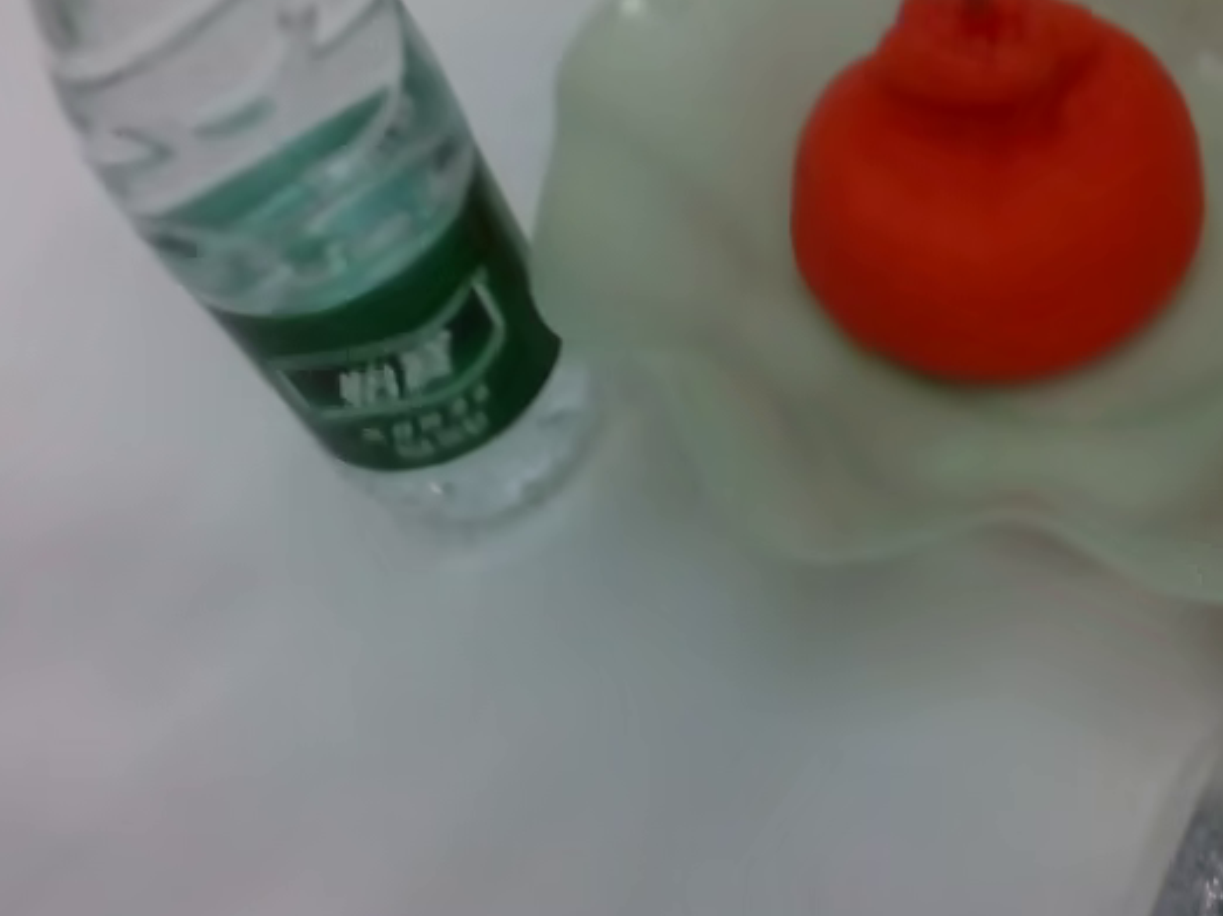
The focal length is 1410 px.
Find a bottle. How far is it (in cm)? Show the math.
Pixel: (326, 197)
Opposite edges: (150, 248), (429, 50)
Size in pixels = sqrt((429 - 150)^2 + (248 - 50)^2) = 342 px
True size ≈ 5.9 cm
Depth = focal length * true size / size in pixels = 1410 * 5.9 / 342 = 24.3 cm
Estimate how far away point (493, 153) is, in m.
0.395
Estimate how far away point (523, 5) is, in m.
0.429
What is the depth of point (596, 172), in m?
0.305
